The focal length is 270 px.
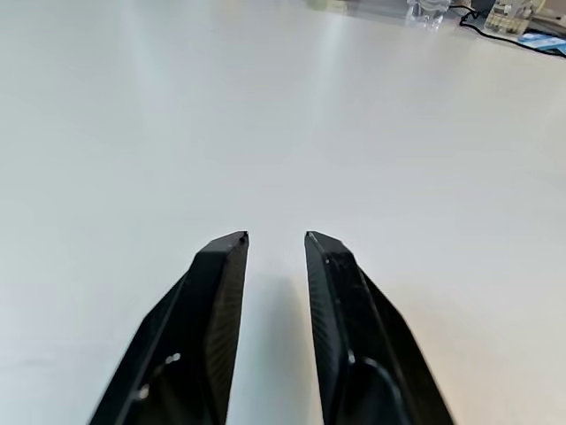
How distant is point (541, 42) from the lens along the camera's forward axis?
1.647 ft

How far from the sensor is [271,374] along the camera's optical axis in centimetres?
9.5

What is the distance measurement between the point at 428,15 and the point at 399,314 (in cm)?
69.1

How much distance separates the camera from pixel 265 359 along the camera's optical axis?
0.320 ft

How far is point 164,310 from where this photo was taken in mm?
62

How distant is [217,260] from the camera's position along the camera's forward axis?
7.0 centimetres

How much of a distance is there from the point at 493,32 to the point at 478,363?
0.718m

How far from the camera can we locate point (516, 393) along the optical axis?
0.337 feet

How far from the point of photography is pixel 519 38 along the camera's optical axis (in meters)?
0.518

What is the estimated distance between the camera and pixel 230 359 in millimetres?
68

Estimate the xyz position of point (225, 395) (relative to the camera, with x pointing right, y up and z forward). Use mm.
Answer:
(-14, -41, 66)

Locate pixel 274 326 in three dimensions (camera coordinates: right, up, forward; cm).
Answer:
(-0.4, -3.9, 10.4)

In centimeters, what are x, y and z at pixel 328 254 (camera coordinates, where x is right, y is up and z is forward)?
(1.2, -0.8, 7.3)

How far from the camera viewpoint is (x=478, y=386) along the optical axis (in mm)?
102
